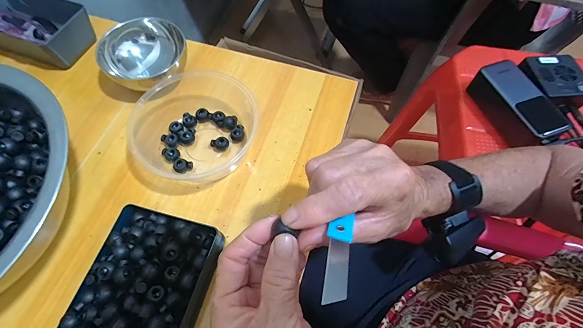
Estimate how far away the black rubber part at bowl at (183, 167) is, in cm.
36.6
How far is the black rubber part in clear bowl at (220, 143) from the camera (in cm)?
38.1
